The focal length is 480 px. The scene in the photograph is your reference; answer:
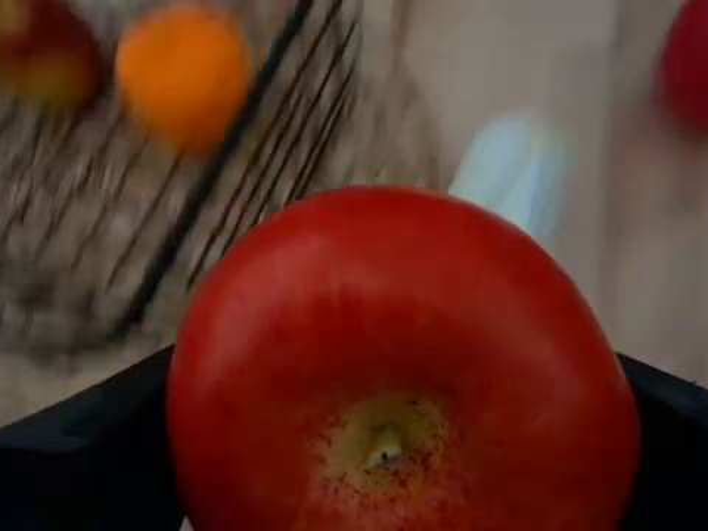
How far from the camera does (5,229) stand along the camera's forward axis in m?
0.292

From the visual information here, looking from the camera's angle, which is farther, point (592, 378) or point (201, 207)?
point (201, 207)

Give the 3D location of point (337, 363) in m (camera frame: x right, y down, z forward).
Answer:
(-0.002, 0.013, 0.063)

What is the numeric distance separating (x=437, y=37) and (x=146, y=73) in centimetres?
18.7

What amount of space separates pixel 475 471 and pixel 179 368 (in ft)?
0.150

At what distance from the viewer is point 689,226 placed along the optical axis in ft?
0.828

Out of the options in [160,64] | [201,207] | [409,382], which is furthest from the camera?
[201,207]

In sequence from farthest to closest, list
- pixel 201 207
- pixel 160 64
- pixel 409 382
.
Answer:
pixel 201 207, pixel 160 64, pixel 409 382

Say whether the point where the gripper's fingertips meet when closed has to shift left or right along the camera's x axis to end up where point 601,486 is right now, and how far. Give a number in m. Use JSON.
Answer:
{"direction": "right", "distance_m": 0.026}

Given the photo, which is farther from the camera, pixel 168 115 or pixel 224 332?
pixel 168 115

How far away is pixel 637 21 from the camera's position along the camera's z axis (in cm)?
30.6

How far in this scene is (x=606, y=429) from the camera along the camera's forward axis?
2.57 inches

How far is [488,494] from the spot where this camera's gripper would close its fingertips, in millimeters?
47

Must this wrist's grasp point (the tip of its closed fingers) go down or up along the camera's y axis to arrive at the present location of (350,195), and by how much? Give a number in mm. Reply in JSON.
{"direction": "up", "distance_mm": 31}

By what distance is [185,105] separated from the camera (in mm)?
245

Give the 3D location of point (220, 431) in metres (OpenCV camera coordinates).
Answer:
(-0.019, 0.023, 0.066)

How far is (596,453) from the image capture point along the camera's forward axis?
0.065m

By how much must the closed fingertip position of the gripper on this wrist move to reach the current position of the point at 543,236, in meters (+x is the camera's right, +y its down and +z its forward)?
(0.080, -0.034, 0.114)

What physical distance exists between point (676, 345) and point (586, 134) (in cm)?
12.7

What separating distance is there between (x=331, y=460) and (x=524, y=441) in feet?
0.086

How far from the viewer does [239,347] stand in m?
0.065

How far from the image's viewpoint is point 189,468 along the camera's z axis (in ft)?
0.226

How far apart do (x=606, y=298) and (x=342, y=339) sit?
0.729 ft

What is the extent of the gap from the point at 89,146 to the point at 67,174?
0.076 feet

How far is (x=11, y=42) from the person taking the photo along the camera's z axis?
0.818 ft

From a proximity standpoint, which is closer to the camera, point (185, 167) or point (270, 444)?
point (270, 444)

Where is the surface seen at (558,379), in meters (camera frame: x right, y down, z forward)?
(0.027, 0.015, 0.063)
